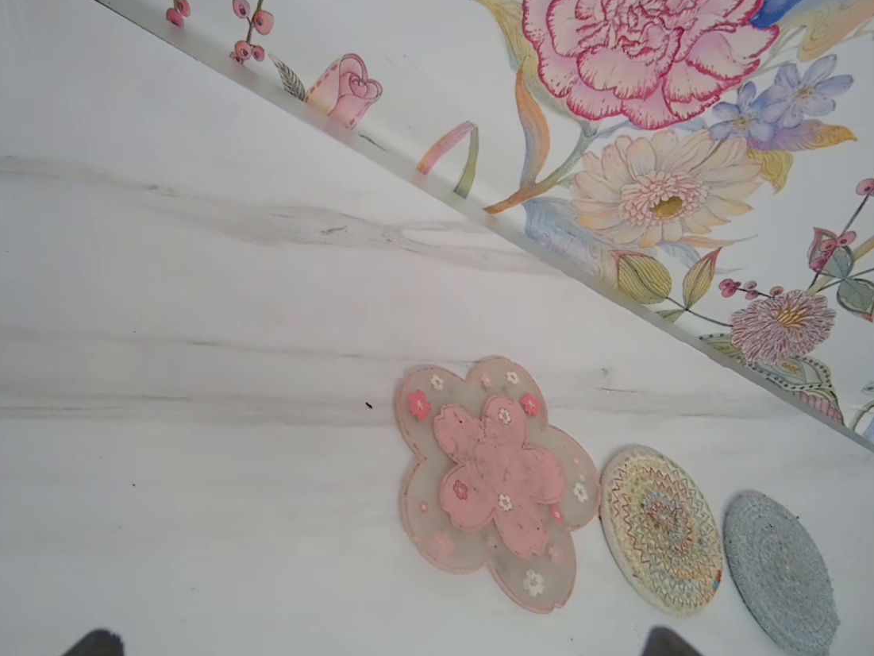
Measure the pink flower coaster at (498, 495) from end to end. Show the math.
Real size ~ 14.4 cm
Edges: (491, 358), (506, 593)
Size in pixels = sqrt((506 - 491)**2 + (593 - 358)**2) = 235 px
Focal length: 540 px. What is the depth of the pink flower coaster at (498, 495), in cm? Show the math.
Depth = focal length * real size / size in pixels = 540 * 14.4 / 235 = 33.1 cm
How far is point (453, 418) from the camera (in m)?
0.344
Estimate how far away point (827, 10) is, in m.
0.333
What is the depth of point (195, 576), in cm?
24.8
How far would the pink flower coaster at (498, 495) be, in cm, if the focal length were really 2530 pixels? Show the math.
Depth = focal length * real size / size in pixels = 2530 * 14.4 / 235 = 155.0 cm
